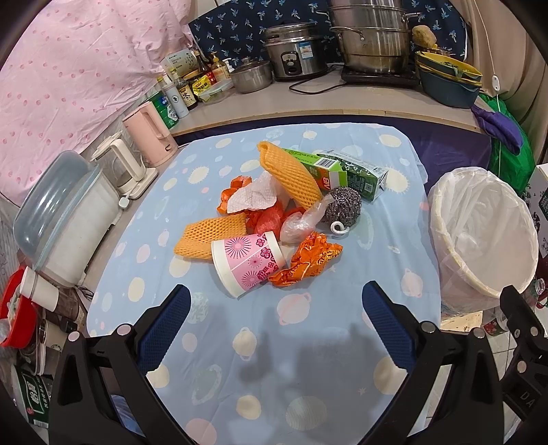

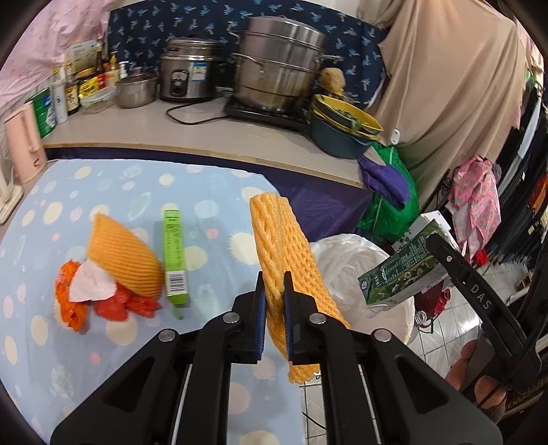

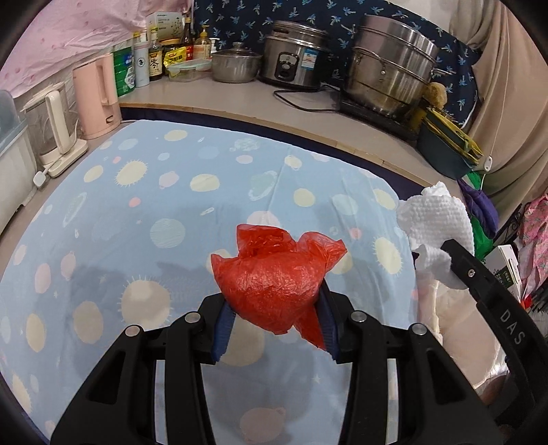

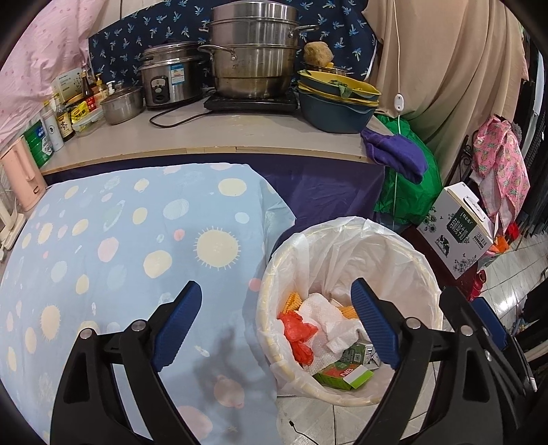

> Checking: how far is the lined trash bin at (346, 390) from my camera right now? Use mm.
Its depth is about 196 millimetres.
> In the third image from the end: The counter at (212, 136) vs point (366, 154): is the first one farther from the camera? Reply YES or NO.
NO.
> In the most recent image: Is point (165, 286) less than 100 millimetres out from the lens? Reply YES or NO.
NO.
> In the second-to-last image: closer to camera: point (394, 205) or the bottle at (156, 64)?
point (394, 205)
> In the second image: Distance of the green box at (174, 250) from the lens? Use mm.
270 millimetres.
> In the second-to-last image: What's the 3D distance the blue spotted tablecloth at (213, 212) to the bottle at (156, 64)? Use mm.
778 millimetres or so.
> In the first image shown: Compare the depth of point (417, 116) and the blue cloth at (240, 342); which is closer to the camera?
The blue cloth at (240, 342).
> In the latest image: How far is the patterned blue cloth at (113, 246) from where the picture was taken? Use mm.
I'd say 266 millimetres.
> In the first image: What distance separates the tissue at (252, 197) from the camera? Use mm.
The camera is 303 millimetres from the tissue at (252, 197).
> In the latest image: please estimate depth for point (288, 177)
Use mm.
About 593 millimetres.
